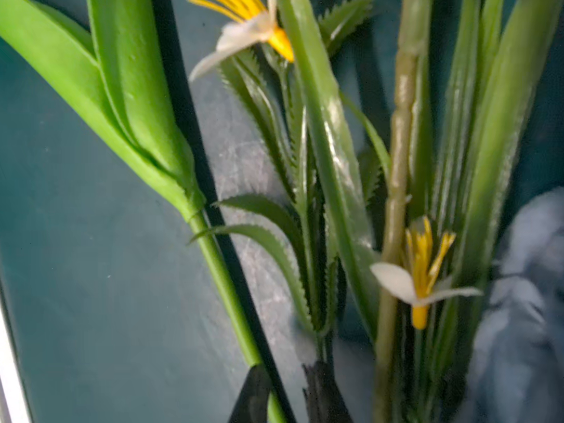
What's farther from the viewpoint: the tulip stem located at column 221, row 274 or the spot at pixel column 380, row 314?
tulip stem located at column 221, row 274
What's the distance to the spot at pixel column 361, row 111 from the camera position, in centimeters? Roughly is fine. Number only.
9
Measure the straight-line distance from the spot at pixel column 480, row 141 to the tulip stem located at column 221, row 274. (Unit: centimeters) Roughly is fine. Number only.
8
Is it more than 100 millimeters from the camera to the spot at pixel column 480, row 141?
No.
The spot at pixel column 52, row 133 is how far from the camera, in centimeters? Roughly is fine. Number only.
12
